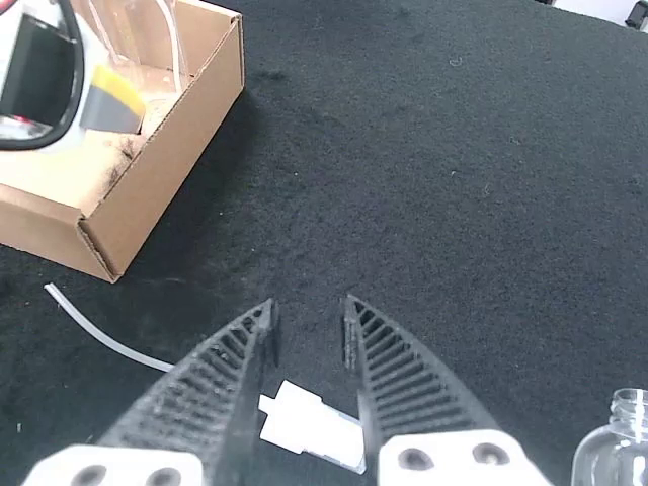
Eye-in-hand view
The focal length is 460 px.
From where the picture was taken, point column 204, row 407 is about 9.4 cm away.
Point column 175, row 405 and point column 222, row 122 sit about 28.2 cm from each other.
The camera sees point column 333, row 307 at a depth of 27.4 cm.
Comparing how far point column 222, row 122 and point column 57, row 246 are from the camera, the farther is point column 222, row 122.
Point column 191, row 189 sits 31.2 cm from the camera.
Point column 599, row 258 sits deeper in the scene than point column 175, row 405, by 20.7 cm.
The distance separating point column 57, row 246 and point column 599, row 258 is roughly 33.2 cm.
